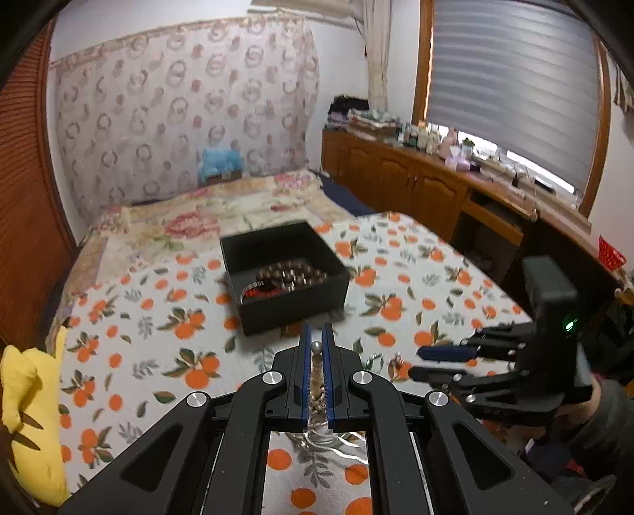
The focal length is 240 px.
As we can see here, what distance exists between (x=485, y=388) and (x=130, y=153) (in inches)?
88.23

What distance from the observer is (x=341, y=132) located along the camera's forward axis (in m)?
1.89

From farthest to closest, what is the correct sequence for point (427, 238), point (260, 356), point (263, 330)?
point (427, 238), point (263, 330), point (260, 356)

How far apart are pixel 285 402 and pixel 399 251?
0.38m

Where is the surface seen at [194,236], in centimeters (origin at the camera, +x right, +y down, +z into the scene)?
(-51.0, -13.9, 91.8)

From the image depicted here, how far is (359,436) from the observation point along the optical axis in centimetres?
18.3

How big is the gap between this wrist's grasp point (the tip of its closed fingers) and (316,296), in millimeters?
137

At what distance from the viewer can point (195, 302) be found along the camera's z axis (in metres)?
0.29

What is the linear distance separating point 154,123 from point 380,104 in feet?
6.21

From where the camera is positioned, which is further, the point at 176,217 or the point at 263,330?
the point at 176,217

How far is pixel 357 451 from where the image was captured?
17.1 cm

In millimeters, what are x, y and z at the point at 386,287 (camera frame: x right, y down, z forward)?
(100, 25, 339)

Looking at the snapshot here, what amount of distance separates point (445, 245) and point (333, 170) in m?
1.94

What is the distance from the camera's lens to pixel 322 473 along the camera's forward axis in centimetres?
15.4

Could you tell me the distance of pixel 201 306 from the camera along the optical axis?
28.7 cm

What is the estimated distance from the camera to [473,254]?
143.9 centimetres

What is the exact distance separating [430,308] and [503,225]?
1.06 m

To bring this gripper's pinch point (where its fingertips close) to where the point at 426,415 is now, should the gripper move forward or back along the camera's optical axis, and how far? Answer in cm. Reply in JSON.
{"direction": "back", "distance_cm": 6.9}

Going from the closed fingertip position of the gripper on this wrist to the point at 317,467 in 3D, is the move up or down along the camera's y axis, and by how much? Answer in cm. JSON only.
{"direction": "down", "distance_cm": 13.5}

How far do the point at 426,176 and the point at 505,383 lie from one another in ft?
4.77

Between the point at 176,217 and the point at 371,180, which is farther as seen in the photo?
the point at 371,180

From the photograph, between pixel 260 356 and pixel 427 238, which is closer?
pixel 260 356

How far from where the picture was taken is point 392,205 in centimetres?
165.0

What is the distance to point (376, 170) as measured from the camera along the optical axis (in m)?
1.68

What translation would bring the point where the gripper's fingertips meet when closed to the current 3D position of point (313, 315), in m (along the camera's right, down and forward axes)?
(-0.004, 0.021, 0.159)

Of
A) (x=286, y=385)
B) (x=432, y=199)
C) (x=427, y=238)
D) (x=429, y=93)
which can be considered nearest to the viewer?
(x=286, y=385)

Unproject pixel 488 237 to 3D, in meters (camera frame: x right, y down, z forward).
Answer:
(1.163, -0.216, 1.351)
